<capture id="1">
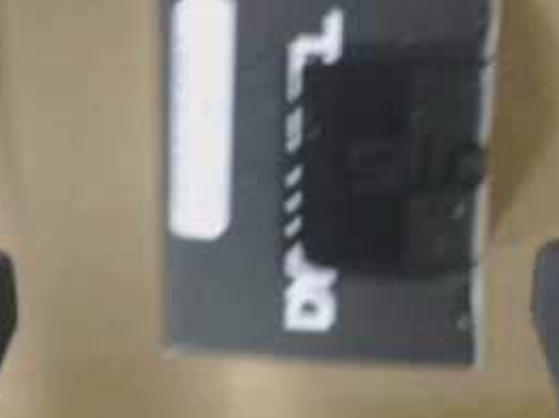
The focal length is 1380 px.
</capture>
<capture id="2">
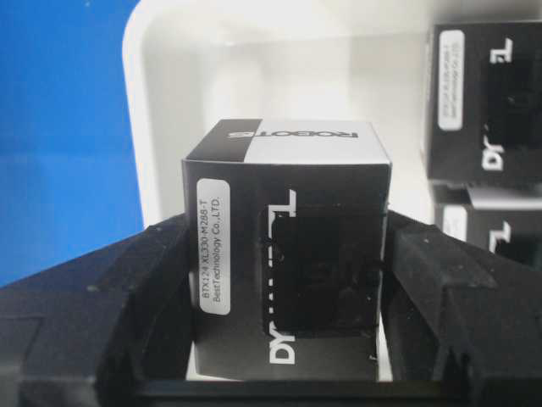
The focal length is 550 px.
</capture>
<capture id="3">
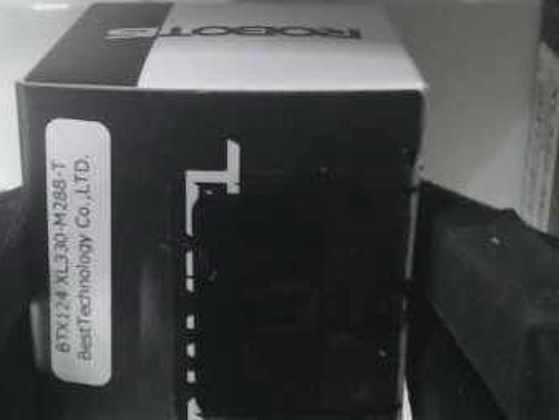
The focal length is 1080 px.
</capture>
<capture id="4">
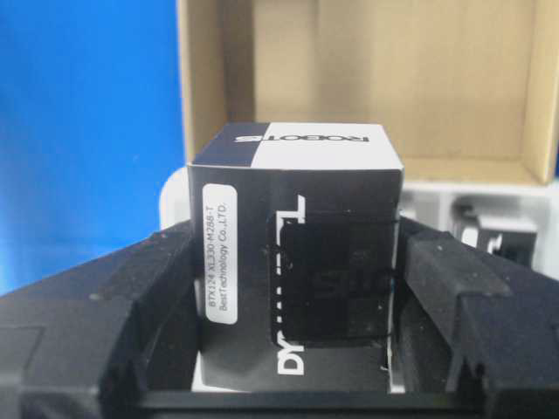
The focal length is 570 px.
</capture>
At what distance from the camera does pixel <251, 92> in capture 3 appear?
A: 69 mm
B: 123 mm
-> B
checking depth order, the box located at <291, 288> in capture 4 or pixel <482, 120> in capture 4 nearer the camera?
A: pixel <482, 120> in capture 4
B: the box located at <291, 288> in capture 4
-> B
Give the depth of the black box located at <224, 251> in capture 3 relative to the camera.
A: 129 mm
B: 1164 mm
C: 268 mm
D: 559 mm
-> A
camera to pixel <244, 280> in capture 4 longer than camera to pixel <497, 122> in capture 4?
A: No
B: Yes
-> A
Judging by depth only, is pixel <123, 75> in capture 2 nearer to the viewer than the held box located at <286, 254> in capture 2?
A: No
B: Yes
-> A
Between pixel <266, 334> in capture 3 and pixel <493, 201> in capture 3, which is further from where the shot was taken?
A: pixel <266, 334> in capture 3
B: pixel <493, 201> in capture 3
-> B
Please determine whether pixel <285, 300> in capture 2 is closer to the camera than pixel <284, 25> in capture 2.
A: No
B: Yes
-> B
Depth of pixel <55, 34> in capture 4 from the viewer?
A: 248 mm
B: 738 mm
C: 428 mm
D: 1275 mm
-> C
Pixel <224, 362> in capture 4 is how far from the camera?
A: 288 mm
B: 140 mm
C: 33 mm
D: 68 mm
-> B
